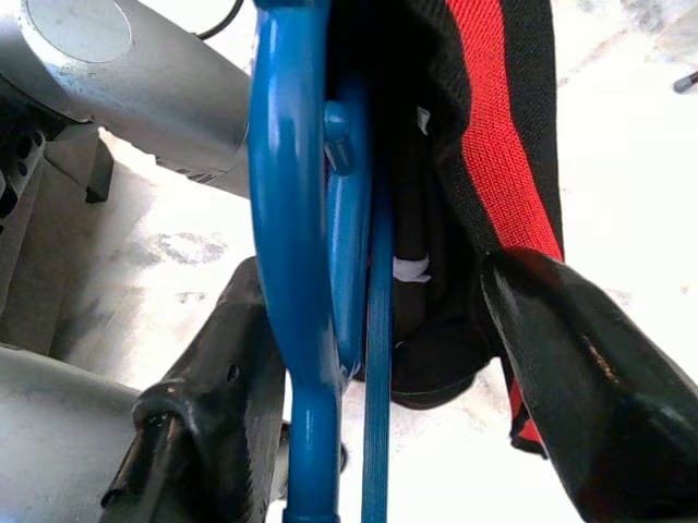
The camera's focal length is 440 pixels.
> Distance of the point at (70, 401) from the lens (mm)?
198
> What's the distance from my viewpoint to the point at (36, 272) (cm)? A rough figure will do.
81
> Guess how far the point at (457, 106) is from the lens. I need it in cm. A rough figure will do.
9
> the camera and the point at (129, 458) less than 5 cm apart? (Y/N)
N
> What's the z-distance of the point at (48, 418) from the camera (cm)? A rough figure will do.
19
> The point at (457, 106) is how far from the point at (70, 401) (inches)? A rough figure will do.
8
